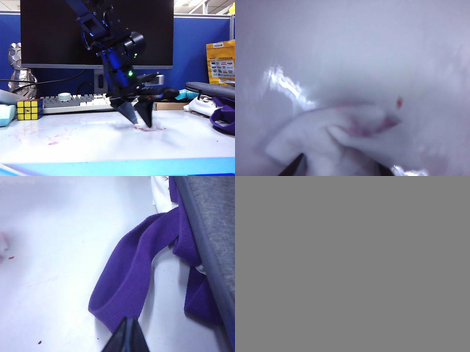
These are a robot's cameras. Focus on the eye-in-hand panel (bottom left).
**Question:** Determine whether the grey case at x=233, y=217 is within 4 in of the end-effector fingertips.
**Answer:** No

